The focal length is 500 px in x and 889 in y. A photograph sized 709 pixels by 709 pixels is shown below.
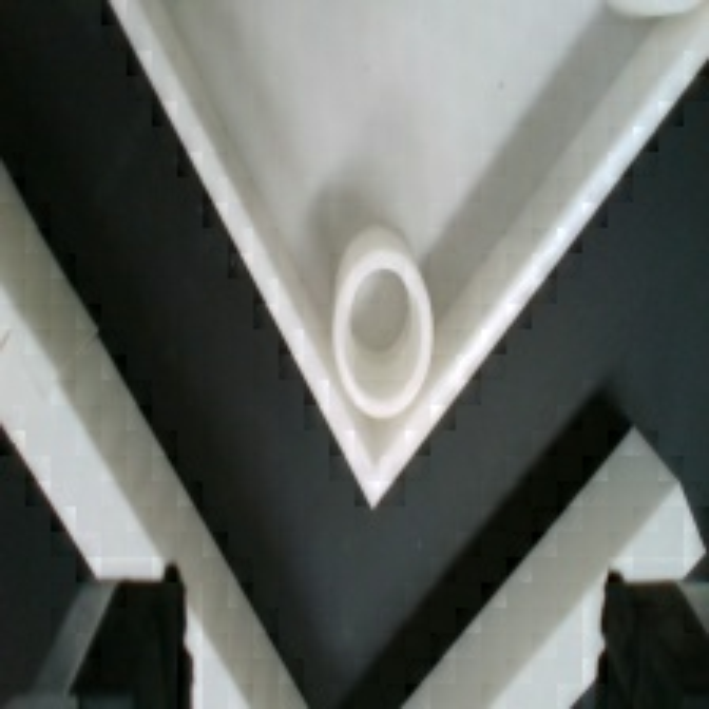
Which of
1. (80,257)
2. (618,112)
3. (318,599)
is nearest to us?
(618,112)

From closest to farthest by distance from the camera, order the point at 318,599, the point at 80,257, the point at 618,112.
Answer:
the point at 618,112 → the point at 80,257 → the point at 318,599

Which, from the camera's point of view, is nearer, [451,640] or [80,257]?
[80,257]

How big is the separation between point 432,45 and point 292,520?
11.5cm

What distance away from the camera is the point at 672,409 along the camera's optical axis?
200 mm

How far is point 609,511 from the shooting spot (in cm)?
18.8

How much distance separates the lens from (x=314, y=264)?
0.184 m

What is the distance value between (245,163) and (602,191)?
0.387ft

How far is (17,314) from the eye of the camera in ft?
0.515

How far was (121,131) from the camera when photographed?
6.89 inches

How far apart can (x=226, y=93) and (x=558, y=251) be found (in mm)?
114

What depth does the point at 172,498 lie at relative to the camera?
181 millimetres

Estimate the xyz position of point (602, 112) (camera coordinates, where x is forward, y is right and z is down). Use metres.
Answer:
(0.171, 0.083, -0.045)

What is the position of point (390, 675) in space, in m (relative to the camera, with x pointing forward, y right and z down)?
(0.216, 0.013, 0.079)

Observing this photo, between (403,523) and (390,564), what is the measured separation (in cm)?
1.2

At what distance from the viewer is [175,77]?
0.147 metres

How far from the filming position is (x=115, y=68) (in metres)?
0.171

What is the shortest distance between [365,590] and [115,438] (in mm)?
102

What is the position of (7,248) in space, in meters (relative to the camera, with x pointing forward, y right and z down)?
(0.163, -0.115, -0.018)

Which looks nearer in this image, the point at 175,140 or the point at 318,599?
the point at 175,140

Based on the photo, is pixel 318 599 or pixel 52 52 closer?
pixel 52 52

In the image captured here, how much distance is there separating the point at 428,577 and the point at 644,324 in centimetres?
10.1

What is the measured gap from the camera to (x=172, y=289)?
185 mm
